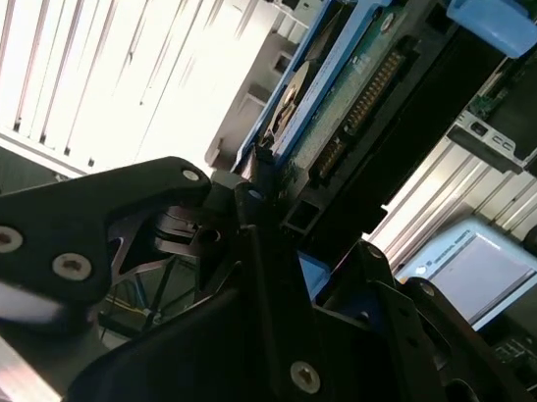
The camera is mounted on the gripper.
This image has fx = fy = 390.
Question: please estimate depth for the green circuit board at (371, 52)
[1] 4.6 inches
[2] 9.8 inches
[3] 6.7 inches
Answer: 1

